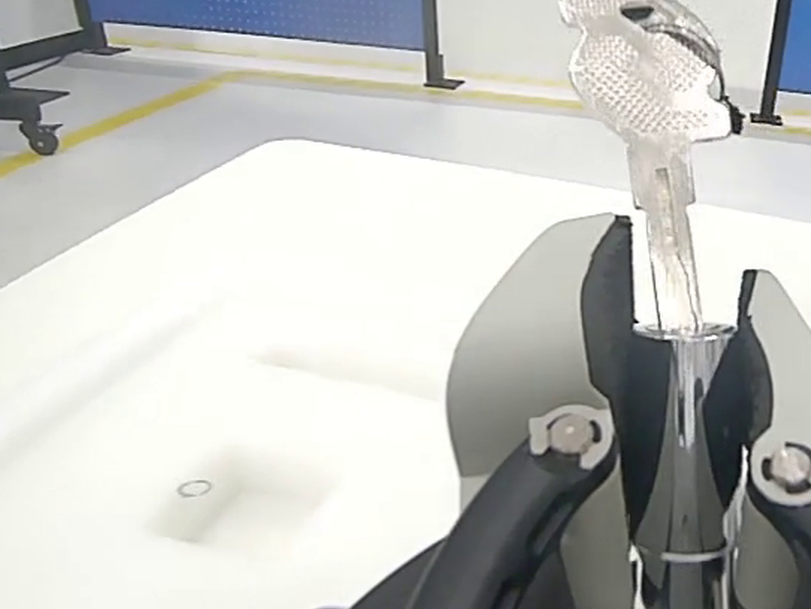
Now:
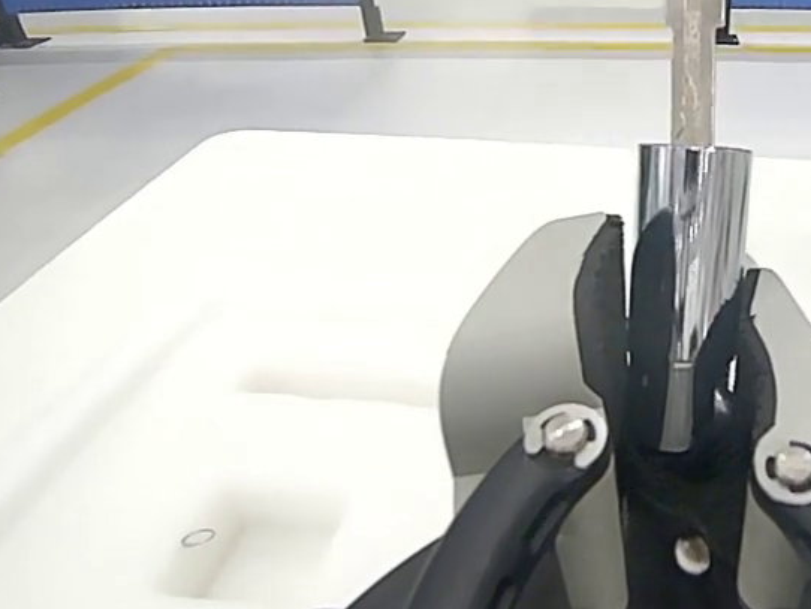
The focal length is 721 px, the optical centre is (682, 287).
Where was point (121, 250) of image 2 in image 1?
[167, 231]
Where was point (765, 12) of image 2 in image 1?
[809, 98]
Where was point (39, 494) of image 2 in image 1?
[52, 430]
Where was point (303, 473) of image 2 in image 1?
[304, 444]
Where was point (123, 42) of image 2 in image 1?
[197, 61]
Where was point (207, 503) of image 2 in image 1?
[208, 459]
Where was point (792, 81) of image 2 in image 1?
out of view
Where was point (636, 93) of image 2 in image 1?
hidden
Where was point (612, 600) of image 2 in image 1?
on the gripper
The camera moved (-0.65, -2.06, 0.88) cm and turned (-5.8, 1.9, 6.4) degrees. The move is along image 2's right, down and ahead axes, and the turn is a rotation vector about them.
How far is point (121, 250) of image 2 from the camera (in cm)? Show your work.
Match in image 1: (167, 231)
Lens distortion: too large to triangulate
Depth ~ 44.0 cm
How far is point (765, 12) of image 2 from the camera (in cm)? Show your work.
Match in image 1: (809, 98)
Lens distortion: small
With the camera's turn undone = (809, 98) rotated by (5.8, -1.9, -6.4) degrees = (762, 7)
Disparity in y = 7 - 12 = -5 px, too small to triangulate
Depth ~ 301.5 cm
